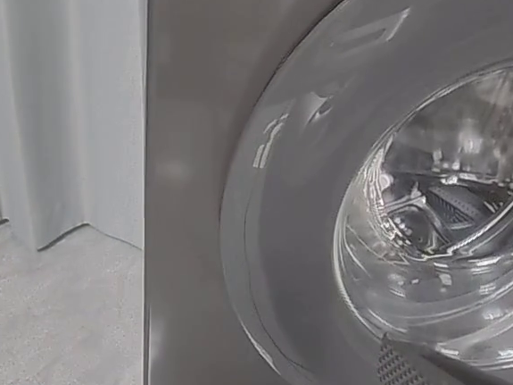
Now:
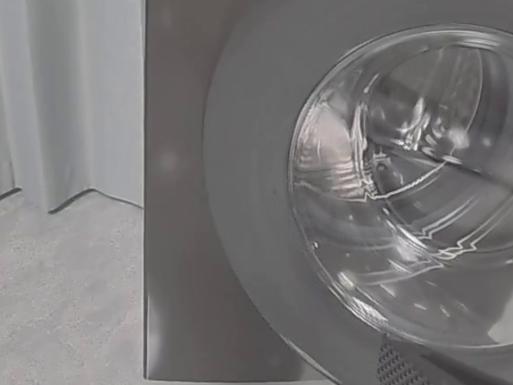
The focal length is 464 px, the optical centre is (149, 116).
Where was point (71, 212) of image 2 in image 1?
[63, 248]
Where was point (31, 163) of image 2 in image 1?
[17, 196]
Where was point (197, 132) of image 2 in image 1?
[214, 205]
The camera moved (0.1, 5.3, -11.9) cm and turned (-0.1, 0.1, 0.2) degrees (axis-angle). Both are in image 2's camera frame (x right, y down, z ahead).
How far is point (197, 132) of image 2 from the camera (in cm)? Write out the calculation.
Same point in image 1: (214, 205)
Lens distortion: small
Corrected for the turn = (214, 205) rotated by (0.1, -0.1, -0.2) degrees = (213, 204)
Shift in y = 204 - 132 = 72 px
Pixels from centre = 204 - 116 = 88 px
Depth = (focal length * move down - pixels from centre * move ahead) / shift = (464 * 5.3 - 88 * (-11.9)) / 72 = (2459.2 - (-1047.2)) / 72 = 3506.4 / 72 = 48.7 cm
